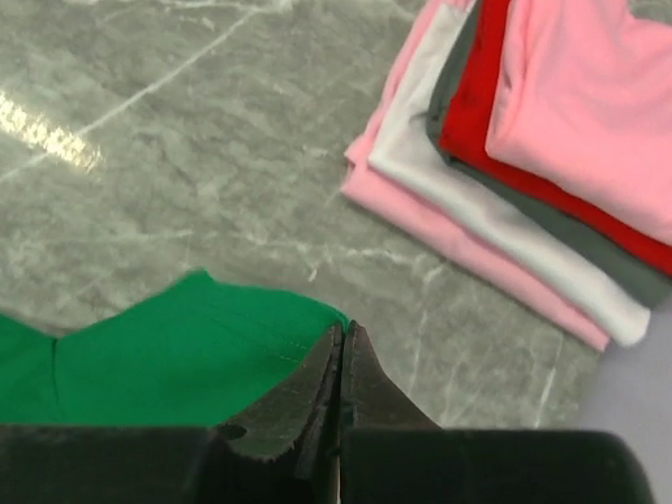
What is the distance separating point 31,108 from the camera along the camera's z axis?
11.93 inches

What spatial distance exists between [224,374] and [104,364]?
7.1 cm

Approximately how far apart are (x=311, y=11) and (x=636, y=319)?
340mm

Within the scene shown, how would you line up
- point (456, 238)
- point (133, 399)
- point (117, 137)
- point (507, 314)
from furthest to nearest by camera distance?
point (507, 314) → point (456, 238) → point (117, 137) → point (133, 399)

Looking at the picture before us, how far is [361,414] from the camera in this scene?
0.08 metres

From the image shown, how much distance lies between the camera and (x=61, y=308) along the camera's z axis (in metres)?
0.30

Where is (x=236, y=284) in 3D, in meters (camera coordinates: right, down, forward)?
(-0.064, 0.021, 0.335)

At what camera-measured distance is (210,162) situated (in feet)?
1.09

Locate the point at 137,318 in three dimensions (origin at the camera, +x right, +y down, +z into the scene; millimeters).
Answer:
(-117, 39, 306)

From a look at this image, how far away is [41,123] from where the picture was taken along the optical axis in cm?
30.5

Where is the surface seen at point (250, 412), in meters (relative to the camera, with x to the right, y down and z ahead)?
(-0.014, 0.027, 0.085)

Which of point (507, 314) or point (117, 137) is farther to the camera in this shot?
point (507, 314)

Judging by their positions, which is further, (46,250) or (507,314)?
(507,314)

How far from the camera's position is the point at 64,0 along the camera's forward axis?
311mm

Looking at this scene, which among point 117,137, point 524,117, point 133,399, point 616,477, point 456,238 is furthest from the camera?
point 456,238

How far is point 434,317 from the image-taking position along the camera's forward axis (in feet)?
1.25

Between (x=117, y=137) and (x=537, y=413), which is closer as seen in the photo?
(x=117, y=137)

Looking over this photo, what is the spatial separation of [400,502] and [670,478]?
42.6cm

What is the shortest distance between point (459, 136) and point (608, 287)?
18.4 centimetres

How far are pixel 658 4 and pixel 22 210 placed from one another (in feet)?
1.79

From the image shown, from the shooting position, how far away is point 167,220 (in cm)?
32.4

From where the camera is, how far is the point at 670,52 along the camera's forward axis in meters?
0.38

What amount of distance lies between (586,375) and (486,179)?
0.21 m
